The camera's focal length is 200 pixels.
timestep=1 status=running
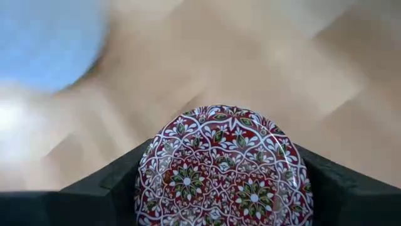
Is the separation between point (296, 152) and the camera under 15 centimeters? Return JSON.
{"value": true}

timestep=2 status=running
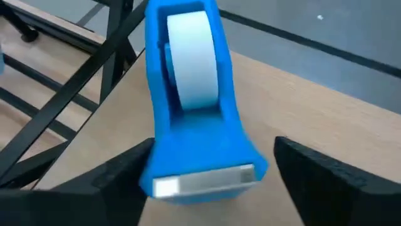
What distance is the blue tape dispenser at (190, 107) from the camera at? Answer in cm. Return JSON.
{"value_cm": 8.9}

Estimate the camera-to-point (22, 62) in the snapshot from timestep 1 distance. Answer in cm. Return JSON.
{"value_cm": 22.5}

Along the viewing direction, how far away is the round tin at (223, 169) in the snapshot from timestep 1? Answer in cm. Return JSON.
{"value_cm": 7.0}

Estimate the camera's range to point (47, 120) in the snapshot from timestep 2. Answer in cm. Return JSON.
{"value_cm": 12.5}

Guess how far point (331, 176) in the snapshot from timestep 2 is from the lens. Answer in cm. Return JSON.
{"value_cm": 6.8}

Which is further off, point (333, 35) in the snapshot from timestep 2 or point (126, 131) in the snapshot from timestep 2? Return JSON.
{"value": "point (333, 35) in the snapshot from timestep 2"}

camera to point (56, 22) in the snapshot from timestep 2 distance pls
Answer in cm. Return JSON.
{"value_cm": 37.6}

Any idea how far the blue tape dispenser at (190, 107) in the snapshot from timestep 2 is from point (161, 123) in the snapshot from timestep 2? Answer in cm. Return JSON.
{"value_cm": 1.5}

